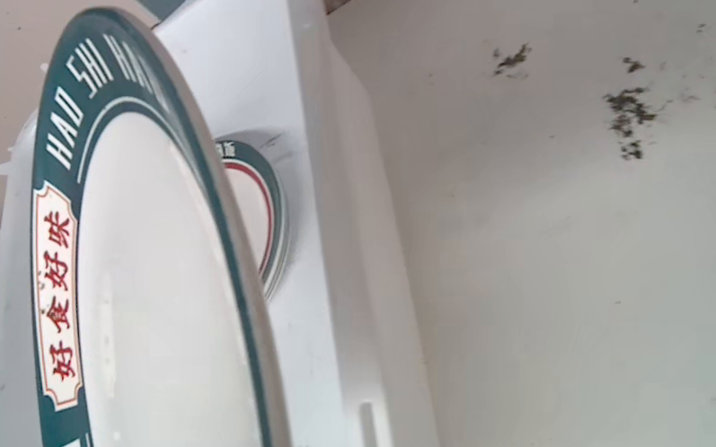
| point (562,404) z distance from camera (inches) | 14.5 |
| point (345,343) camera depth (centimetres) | 28.1 |
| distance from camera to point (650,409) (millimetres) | 348 |
